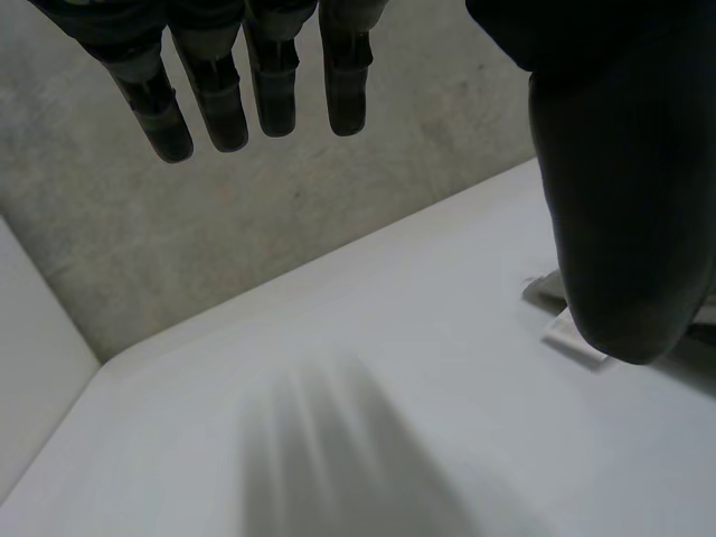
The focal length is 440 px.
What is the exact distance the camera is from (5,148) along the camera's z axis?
54.7 centimetres

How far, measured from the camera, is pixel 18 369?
445mm

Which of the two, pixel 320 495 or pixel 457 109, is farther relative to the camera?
pixel 457 109

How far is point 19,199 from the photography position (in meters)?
0.562

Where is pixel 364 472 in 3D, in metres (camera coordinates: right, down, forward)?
(0.003, 0.105, 0.229)

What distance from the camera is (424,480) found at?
209 mm

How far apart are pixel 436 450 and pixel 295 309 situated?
303mm

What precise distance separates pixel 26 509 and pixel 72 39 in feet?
1.724

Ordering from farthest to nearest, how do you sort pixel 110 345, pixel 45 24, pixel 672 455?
pixel 110 345 → pixel 45 24 → pixel 672 455

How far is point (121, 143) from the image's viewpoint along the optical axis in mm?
578

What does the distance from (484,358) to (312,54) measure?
51.4 centimetres

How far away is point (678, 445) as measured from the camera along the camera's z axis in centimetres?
17.7

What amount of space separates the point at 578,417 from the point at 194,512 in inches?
8.40

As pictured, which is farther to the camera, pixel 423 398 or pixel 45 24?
pixel 45 24

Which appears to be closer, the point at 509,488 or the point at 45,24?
the point at 509,488

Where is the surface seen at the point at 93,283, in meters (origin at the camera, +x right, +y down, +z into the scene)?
(-0.368, 0.016, 0.605)

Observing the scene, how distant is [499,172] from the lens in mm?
725

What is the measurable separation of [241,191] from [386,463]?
1.607ft

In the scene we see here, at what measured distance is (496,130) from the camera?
0.709 m

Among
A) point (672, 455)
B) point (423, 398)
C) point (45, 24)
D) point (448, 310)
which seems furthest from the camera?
point (45, 24)

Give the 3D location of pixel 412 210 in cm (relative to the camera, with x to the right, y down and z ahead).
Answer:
(8.5, -9.8, 70.1)

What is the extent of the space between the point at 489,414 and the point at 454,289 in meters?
0.169

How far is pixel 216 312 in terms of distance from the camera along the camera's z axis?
2.031 ft
